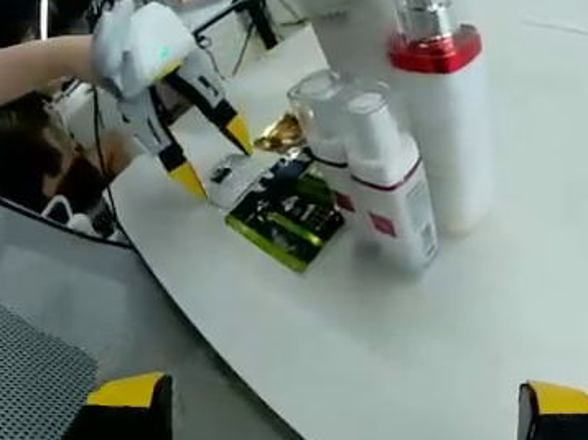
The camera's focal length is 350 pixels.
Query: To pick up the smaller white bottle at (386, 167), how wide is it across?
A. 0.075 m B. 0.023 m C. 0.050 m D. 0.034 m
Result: D
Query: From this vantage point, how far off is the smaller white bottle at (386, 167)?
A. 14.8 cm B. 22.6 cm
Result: A
